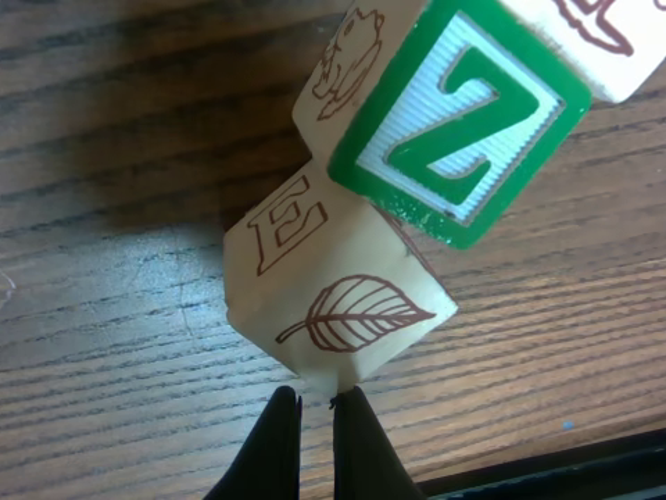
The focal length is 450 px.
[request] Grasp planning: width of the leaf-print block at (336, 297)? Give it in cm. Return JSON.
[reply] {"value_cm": 3.1}
